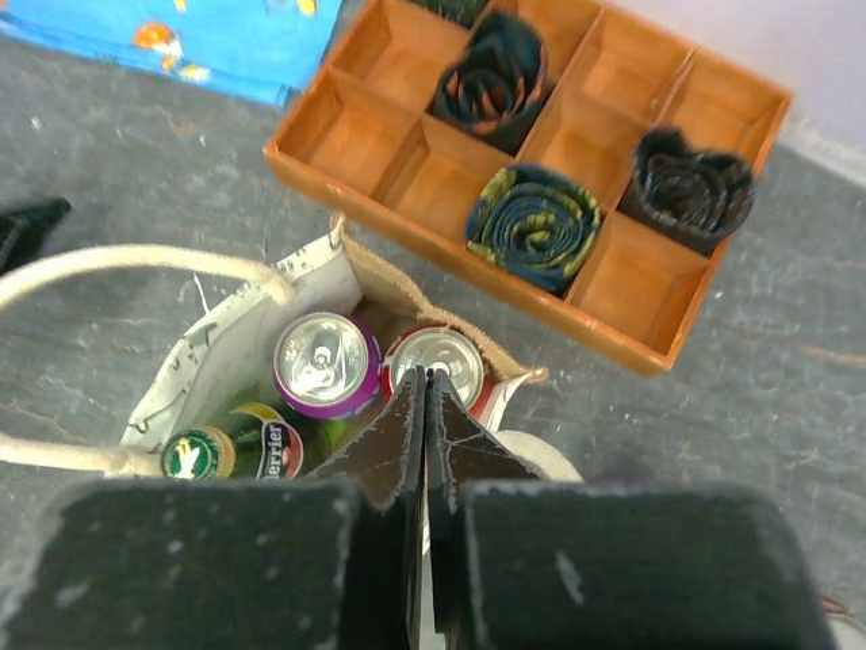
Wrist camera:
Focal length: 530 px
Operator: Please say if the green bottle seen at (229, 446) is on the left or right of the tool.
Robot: left
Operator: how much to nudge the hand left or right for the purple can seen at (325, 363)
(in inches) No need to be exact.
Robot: left 2 in
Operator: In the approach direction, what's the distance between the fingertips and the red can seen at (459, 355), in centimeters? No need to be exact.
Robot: 9 cm
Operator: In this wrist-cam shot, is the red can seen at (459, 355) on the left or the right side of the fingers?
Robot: right
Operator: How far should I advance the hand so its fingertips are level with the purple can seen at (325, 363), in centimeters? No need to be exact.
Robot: 9 cm
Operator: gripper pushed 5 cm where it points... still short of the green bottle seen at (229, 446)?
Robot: nope
